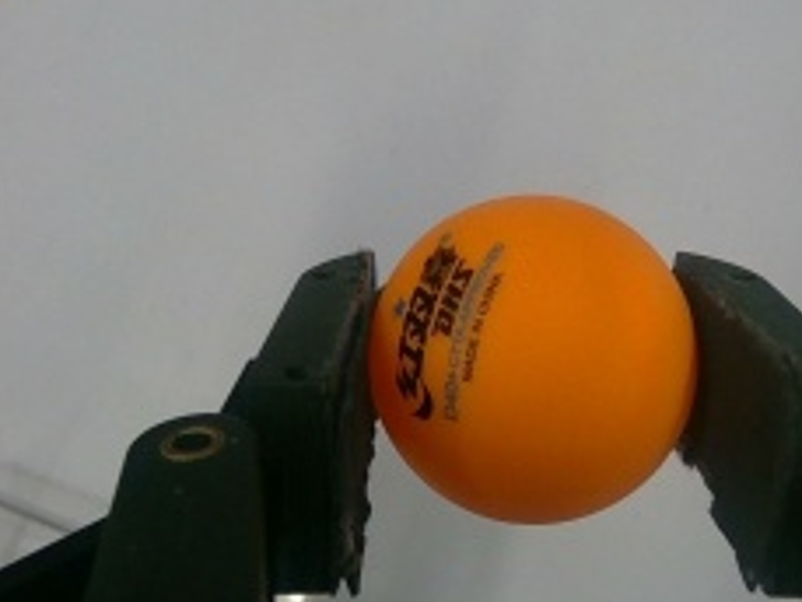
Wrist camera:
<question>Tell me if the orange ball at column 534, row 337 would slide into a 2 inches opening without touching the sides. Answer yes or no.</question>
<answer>yes</answer>
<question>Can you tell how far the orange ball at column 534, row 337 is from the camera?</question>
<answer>0.071 metres</answer>
